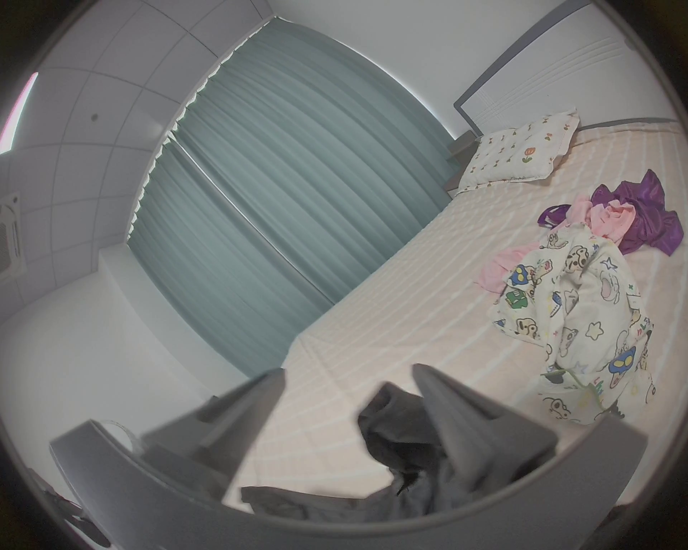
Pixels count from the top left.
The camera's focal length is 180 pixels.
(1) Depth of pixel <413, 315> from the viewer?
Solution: About 543 mm.
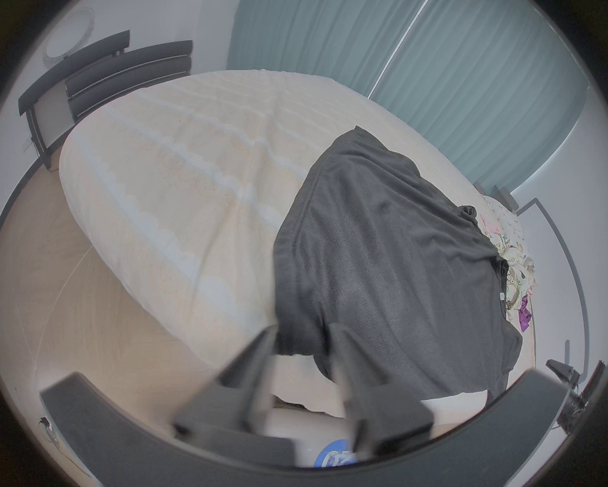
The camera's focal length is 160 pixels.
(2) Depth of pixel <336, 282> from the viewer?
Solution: About 119 mm.
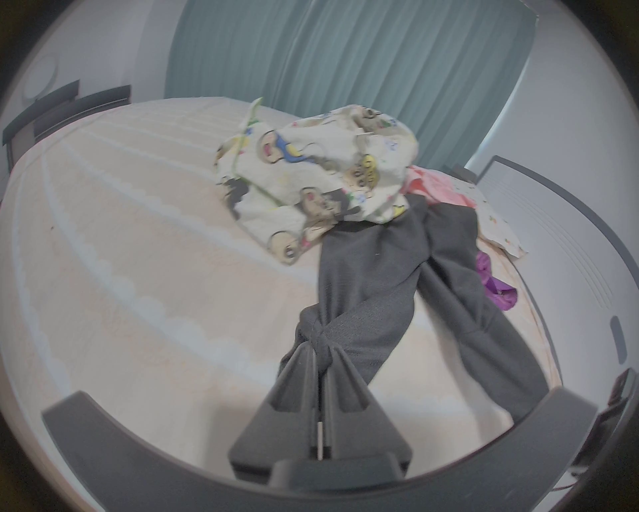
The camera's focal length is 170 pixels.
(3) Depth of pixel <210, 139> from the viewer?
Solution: About 253 mm.
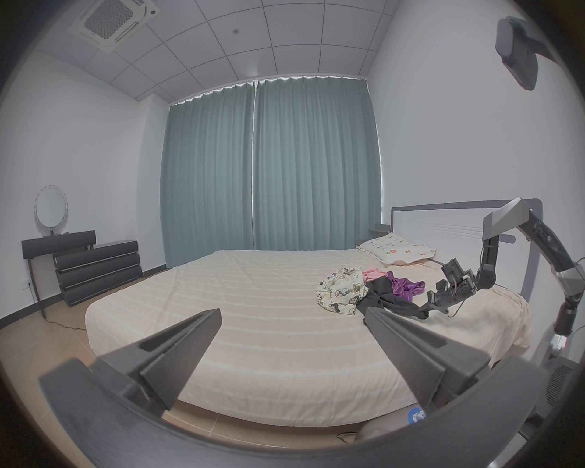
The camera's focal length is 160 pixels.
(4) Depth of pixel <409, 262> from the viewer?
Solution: About 965 mm.
